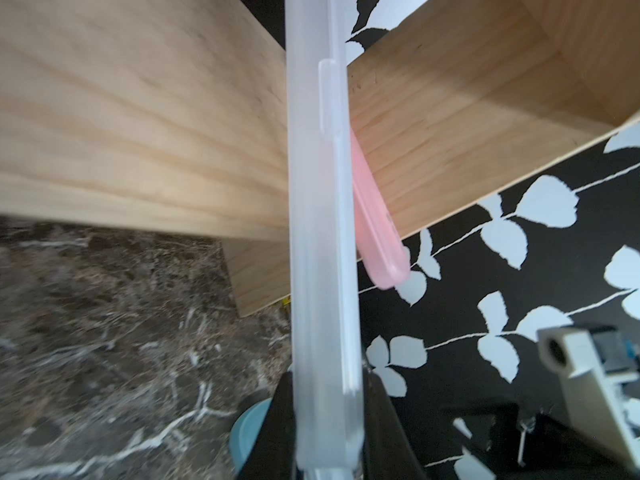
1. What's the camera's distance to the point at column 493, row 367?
About 22.2 inches
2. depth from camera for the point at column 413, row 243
About 26.1 inches
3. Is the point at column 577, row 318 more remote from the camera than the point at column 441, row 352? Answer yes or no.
No
